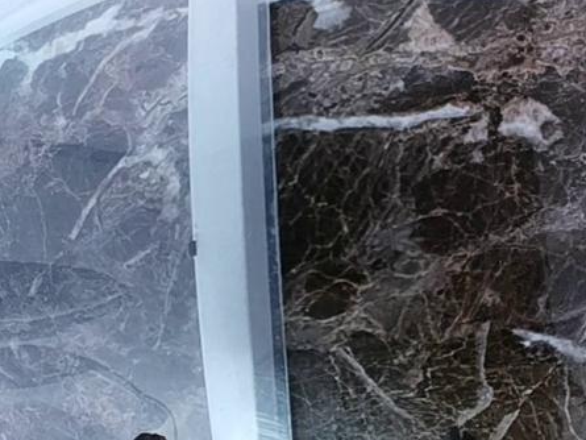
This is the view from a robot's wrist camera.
Query: What distance is the spot at (x=32, y=206) from the camera at? In centimetres, please. Round it. Write numbers in words.
Result: Seventeen centimetres.
Query: Please identify which of the spot at (x=141, y=290) and the spot at (x=548, y=322) is nearest the camera.
Result: The spot at (x=548, y=322).
Query: Judge whether the spot at (x=461, y=304) lies more than 6.6 centimetres away from the camera. Return a boolean.
Result: True
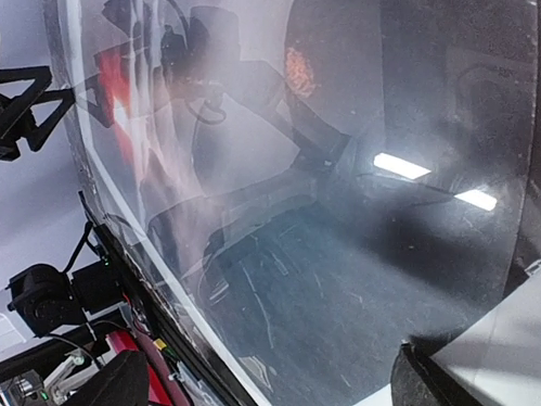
Query: What distance is the spot at (x=269, y=379) from the camera at? In centimetres, please. Round it. Write numbers in words.
Result: Nineteen centimetres.
Query: Please identify which of the spot at (x=76, y=255) and the spot at (x=258, y=332) is nearest the camera.
Result: The spot at (x=258, y=332).
Query: Judge whether the spot at (x=432, y=345) lies more than 4 centimetres away from the camera. Return a boolean.
Result: True
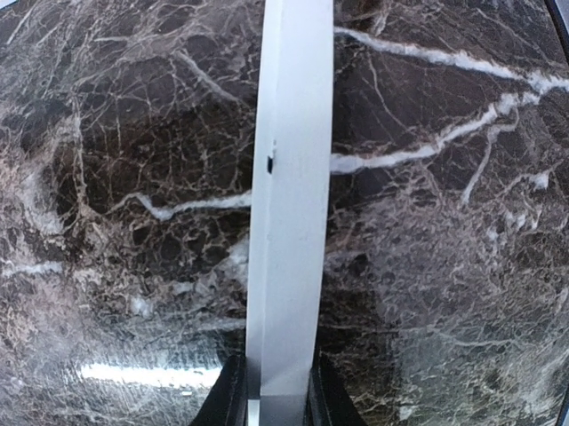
Query: What distance is the spot at (x=236, y=74) from the camera at? In centimetres, please. Round it. Write numbers in words.
Result: Nine centimetres.
Query: Judge whether the spot at (x=17, y=224) lies more than 20 centimetres away from the camera. Return a boolean.
Result: False
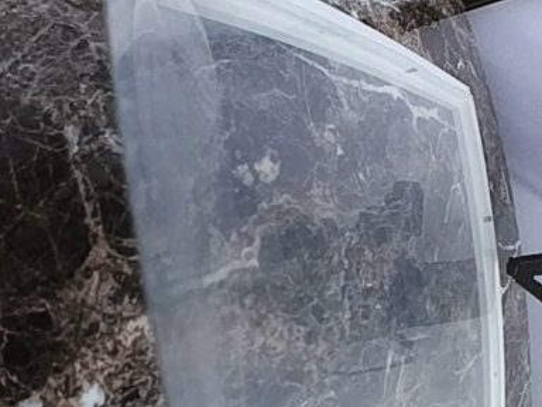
Query: What distance is the spot at (x=136, y=122) from the camera at? In centimetres, please. Round it. Write numbers in words.
Result: Fourteen centimetres.
Query: Judge whether the spot at (x=321, y=215) lies more than 10 centimetres away from the camera. Return a boolean.
Result: True
